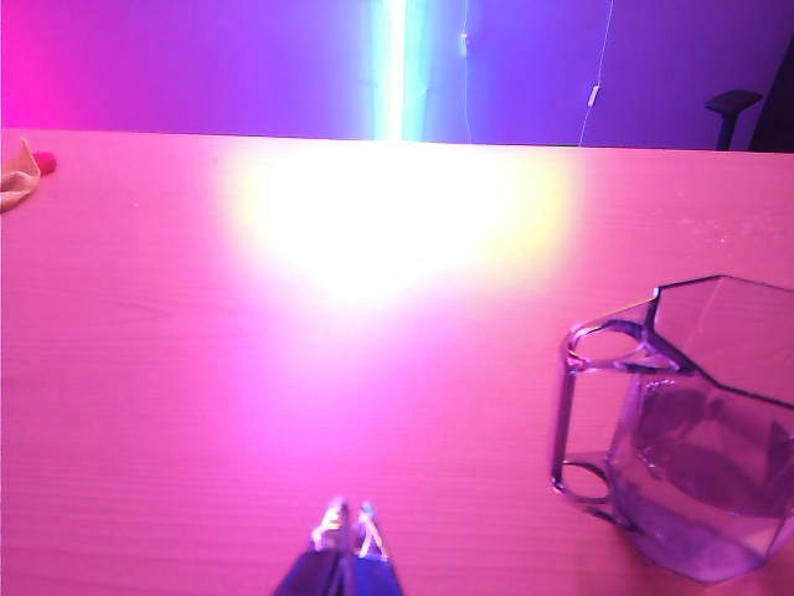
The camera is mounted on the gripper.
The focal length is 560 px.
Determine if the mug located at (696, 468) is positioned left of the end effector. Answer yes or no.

No

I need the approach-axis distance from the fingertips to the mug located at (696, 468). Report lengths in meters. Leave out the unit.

0.077

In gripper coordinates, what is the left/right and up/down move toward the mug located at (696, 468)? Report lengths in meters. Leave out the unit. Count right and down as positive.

0.107, 0.064

